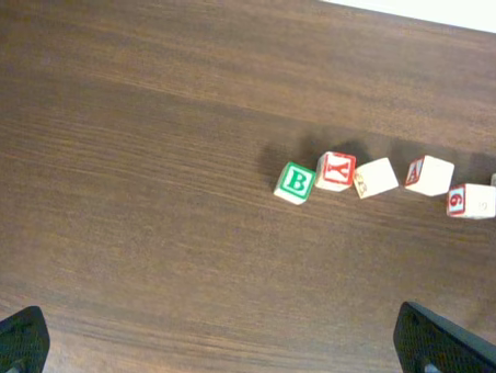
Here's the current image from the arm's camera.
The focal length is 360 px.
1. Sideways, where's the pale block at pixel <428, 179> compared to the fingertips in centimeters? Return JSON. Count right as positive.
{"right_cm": 20.4}
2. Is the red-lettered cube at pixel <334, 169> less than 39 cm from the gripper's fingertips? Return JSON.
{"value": true}
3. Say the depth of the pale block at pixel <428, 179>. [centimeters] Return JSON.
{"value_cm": 35.2}
